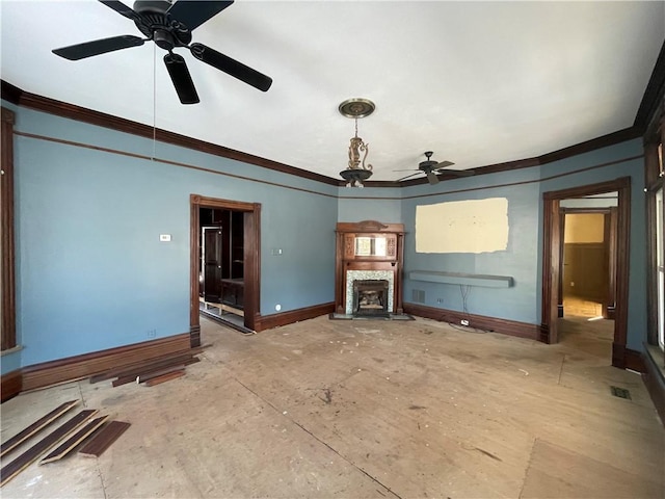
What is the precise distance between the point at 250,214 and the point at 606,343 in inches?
235

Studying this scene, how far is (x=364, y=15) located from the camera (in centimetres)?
167

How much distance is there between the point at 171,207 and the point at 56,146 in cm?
121

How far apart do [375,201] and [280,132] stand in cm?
313

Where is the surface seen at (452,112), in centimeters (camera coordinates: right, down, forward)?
(128, -145, 287)

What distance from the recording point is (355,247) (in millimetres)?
5871

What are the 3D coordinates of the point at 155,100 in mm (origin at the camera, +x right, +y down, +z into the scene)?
(-1791, -1507, 2729)

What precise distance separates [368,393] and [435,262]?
11.7ft

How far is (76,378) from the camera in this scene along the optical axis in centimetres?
292

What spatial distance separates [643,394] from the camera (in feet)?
8.93

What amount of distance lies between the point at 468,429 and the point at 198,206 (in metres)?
4.05

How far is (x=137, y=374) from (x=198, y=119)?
9.70 feet

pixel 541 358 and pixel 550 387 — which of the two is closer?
pixel 550 387

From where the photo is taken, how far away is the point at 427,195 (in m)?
5.67

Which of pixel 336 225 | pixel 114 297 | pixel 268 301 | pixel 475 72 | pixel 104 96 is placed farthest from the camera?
pixel 336 225

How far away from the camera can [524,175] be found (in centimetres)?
452

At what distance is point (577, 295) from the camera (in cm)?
649

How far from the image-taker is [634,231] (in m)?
3.22

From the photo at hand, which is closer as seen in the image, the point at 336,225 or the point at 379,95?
the point at 379,95

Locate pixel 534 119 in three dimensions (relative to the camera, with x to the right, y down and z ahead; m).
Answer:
(2.26, -1.46, 3.01)

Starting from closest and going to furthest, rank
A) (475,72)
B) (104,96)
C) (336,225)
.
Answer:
(475,72) → (104,96) → (336,225)

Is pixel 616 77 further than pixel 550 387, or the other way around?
pixel 550 387

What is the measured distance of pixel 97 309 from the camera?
3.08 metres
